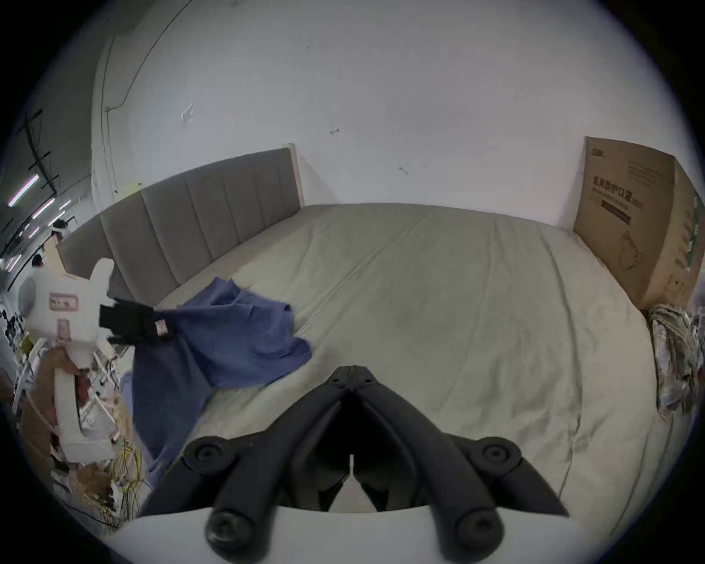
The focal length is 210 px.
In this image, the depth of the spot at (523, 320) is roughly 0.29 m.
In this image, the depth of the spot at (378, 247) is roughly 0.57 m.
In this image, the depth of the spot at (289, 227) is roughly 0.84 m.
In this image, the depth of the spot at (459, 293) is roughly 0.38 m.
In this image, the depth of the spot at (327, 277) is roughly 0.47 m.
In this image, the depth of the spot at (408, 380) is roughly 0.25 m.
